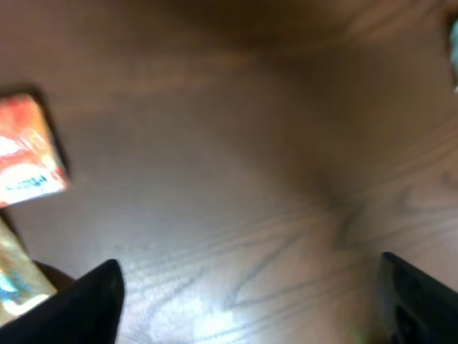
<question>Looking down the gripper's axis, how far ahead of the tips is the packet @ (1, 124)? Measure in mm. Answer in JSON.</question>
<answer>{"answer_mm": 143}</answer>
<question>Give me the side offset to the packet @ (1, 124), measured from the fingertips. Measure in mm. Answer in JSON. Positive means right.</question>
<answer>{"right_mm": -177}</answer>
<question>To aim straight at the packet @ (1, 124), how far up or down in the gripper's own frame should the gripper travel? Measure in mm. Answer in JSON. Positive means down.</question>
<answer>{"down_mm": -9}</answer>
